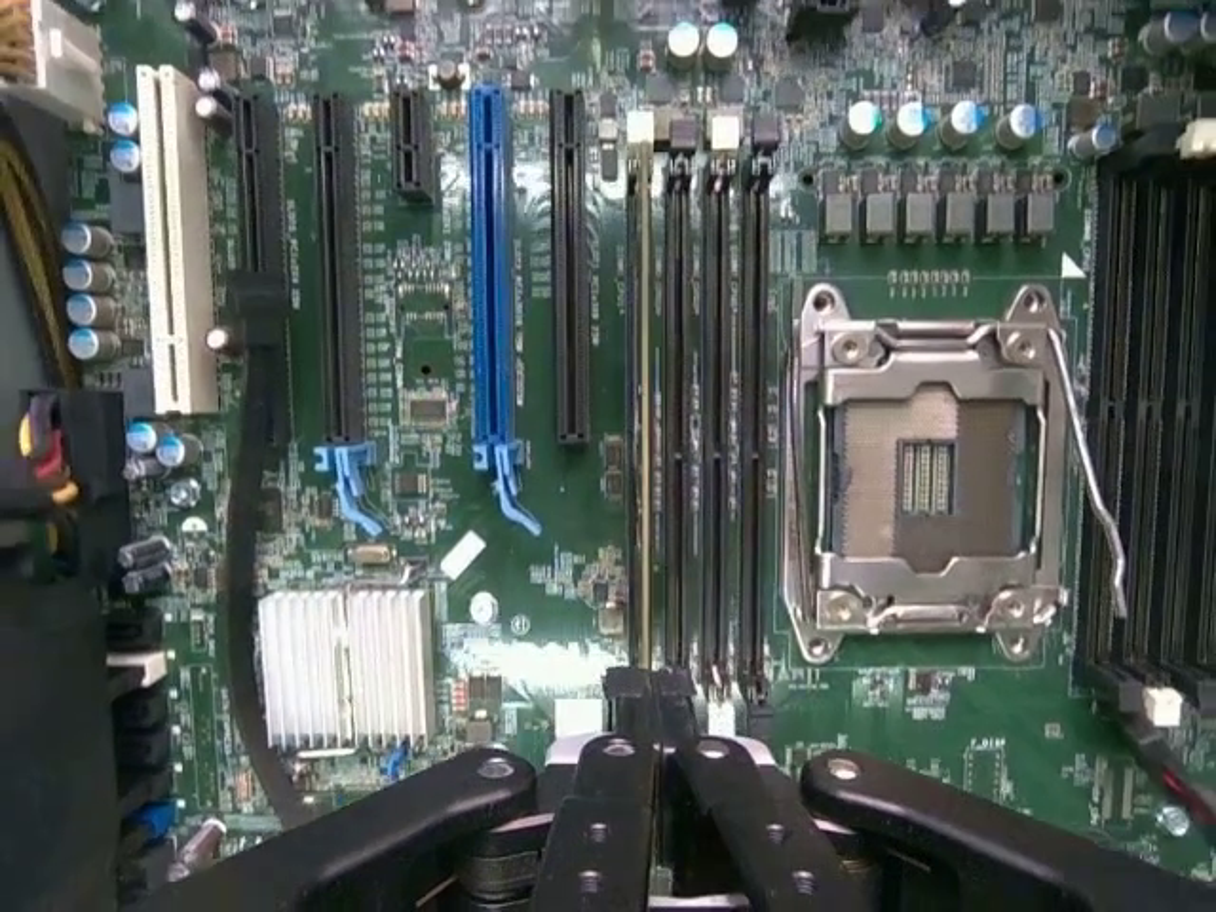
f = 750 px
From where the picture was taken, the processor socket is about 20.0 cm away.
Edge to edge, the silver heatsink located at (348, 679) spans 4.6 cm.
